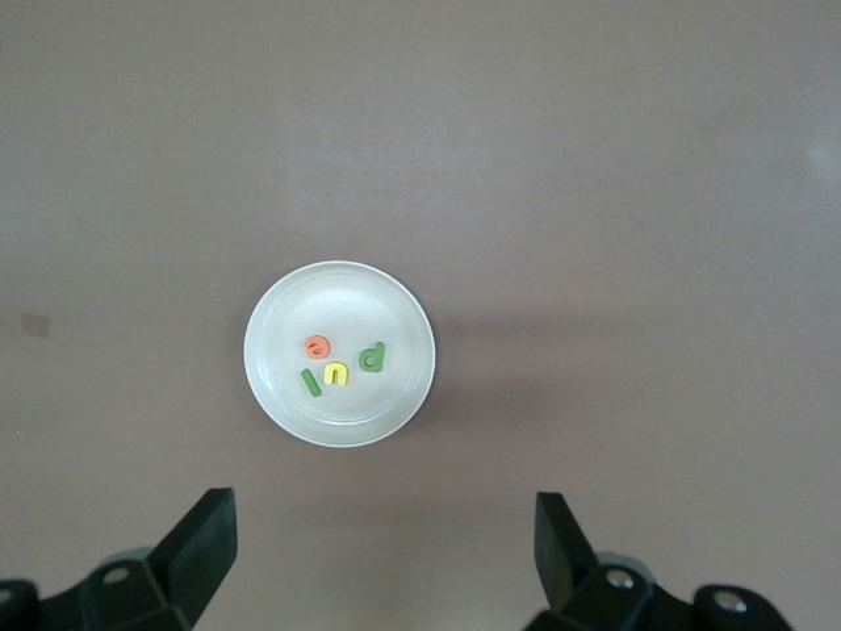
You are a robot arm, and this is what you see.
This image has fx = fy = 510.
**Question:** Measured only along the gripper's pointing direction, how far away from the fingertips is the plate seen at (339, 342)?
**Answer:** 38.2 cm

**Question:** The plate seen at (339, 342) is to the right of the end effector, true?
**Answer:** No

